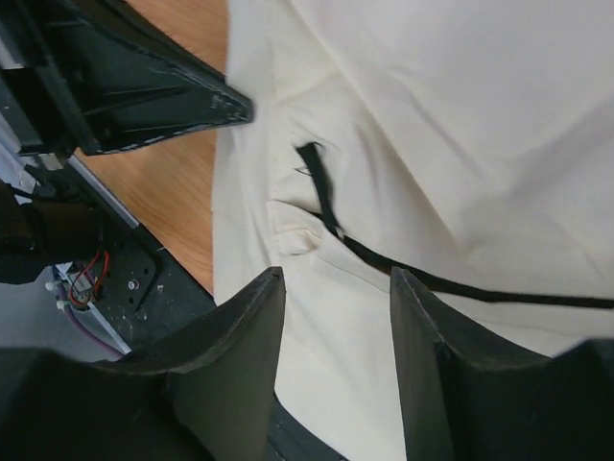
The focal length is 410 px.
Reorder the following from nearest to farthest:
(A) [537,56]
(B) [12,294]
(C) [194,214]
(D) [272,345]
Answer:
(D) [272,345] → (A) [537,56] → (C) [194,214] → (B) [12,294]

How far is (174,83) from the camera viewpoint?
8.20 inches

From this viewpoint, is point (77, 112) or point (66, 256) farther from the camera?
point (66, 256)

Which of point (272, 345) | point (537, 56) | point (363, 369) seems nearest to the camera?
point (272, 345)

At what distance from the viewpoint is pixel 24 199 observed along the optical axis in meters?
0.489

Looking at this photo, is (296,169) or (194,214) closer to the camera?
(296,169)

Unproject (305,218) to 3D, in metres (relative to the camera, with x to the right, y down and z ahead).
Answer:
(0.000, -0.007, 0.233)

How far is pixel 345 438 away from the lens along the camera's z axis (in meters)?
0.300

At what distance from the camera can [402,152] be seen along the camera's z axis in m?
0.190

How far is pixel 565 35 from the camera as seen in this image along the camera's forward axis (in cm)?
14.8

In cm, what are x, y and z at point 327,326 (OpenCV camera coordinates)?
(1.4, 6.3, 27.1)

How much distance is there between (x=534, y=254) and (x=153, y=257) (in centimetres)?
34.8

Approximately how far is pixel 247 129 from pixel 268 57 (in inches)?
1.71

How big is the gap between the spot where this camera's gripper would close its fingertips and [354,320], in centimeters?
11.8

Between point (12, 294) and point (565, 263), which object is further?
point (12, 294)

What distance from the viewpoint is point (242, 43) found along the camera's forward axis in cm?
21.5

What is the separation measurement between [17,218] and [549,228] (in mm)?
390

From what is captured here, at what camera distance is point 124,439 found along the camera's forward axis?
0.049m

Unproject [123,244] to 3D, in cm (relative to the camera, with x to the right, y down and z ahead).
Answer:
(-18.6, 1.4, 43.2)

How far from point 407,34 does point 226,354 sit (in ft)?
0.556

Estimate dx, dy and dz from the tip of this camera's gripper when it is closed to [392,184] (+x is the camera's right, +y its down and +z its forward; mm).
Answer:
(37, -39, 48)

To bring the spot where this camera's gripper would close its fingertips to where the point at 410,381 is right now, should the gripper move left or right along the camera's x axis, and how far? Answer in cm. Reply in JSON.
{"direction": "right", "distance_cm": 2.1}

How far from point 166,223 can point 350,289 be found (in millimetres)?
236

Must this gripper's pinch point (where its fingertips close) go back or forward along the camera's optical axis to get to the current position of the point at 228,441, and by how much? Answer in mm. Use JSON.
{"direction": "back", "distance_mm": 71}

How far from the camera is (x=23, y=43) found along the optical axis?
0.567 ft

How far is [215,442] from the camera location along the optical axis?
71 millimetres

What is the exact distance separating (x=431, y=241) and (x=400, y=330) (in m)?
0.090
